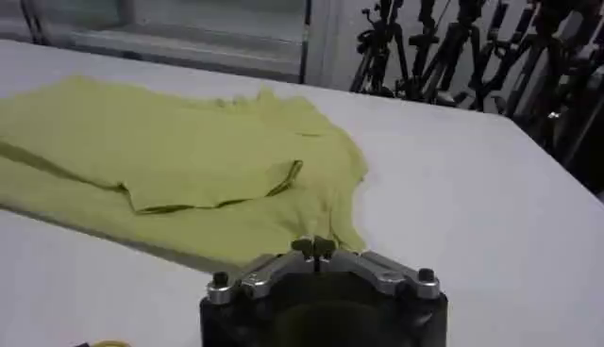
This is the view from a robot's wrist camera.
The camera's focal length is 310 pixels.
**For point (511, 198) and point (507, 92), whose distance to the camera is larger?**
Point (507, 92) is more distant.

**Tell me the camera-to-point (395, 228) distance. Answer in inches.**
Looks like 11.8 inches.

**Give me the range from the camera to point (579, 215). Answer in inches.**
It's about 13.8 inches away.

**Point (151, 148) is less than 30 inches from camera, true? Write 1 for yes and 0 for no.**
1

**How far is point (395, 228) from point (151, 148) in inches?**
Estimated: 11.6 inches.

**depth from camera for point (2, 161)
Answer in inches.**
Roughly 13.0 inches.

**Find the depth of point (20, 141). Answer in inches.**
Somewhere near 13.8 inches.

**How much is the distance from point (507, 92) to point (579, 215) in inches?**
47.4 inches

